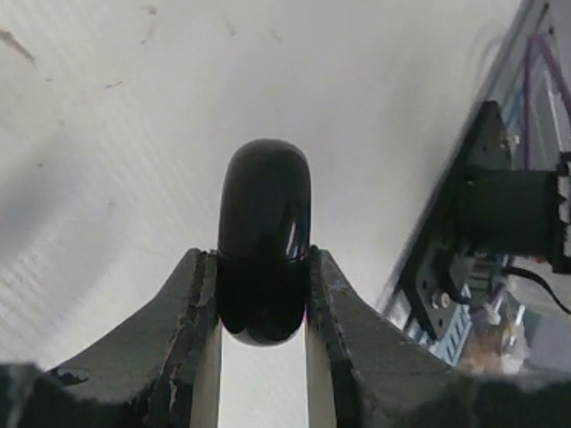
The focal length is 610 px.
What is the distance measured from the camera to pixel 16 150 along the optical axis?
0.583ft

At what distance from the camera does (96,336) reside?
20.4cm

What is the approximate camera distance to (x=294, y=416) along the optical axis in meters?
0.30

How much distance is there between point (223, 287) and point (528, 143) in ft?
1.69

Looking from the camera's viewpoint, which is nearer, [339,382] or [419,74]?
[339,382]

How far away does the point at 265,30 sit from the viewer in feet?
0.88

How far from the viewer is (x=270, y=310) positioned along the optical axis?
12.9cm

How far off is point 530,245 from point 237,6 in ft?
0.86

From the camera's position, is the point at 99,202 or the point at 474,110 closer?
the point at 99,202

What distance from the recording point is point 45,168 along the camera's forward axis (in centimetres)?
18.6

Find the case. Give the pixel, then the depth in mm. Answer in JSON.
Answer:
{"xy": [265, 228], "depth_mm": 126}

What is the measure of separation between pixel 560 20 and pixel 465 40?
0.26 m

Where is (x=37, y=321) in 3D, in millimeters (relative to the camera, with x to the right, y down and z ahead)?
(-77, 33, 186)

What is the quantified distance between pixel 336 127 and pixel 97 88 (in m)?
0.15

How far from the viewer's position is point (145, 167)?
0.22 meters

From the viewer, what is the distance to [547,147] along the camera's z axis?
63.4 cm

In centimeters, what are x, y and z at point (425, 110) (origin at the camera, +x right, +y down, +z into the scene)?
(9.3, -6.9, 40.2)

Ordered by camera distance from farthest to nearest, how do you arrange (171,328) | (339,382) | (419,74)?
1. (419,74)
2. (171,328)
3. (339,382)
